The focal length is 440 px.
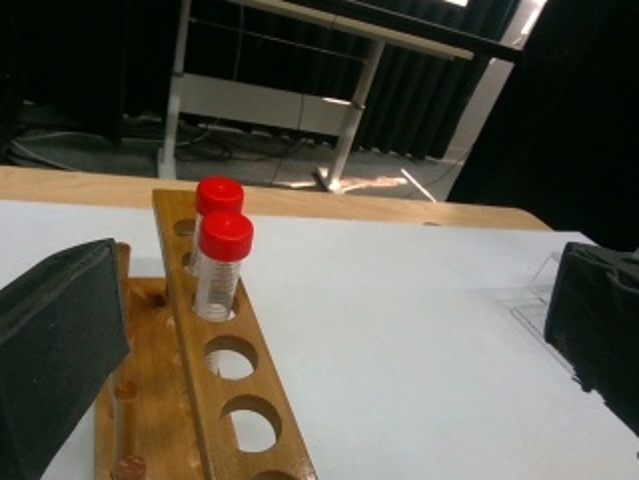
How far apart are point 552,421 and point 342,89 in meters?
2.15

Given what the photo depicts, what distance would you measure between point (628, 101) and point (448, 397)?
4.015 ft

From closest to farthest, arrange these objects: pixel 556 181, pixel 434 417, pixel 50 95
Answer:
1. pixel 434 417
2. pixel 556 181
3. pixel 50 95

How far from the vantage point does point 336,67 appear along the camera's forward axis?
2.17 m

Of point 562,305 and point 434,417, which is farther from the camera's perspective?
point 434,417

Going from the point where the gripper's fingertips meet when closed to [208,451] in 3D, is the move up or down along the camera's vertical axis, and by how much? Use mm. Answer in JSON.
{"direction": "down", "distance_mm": 61}

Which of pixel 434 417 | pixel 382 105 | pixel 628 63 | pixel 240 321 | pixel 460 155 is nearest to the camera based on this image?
pixel 240 321

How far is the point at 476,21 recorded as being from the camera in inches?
89.02

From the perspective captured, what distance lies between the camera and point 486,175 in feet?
5.25

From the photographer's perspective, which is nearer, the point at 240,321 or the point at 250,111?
the point at 240,321

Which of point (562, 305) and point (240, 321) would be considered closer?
point (562, 305)

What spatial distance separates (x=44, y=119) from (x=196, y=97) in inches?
28.74

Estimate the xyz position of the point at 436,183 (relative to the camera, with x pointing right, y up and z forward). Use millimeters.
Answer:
(658, 323, 2503)

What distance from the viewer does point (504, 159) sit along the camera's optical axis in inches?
60.37

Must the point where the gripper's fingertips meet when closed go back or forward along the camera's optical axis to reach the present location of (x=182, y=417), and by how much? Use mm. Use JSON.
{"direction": "forward", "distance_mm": 106}

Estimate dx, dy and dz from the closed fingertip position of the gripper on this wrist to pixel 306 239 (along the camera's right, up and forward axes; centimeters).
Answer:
(-1.6, 0.9, 31.6)

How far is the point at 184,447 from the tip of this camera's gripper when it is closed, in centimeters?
14.9

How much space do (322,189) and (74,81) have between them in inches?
42.39

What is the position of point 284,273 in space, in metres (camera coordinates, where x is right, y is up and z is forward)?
(-0.031, -0.028, 0.372)

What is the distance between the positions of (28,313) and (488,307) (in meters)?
0.42

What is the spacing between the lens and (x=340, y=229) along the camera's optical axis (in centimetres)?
46.5

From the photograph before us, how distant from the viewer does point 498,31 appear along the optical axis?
234.0 cm

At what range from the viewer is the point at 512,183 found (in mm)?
1527

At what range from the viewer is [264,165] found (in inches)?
79.79

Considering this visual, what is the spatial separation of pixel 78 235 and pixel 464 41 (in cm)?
120.5

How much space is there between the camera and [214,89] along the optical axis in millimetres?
1640

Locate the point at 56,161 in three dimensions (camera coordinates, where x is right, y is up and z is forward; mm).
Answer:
(-984, 296, 1561)
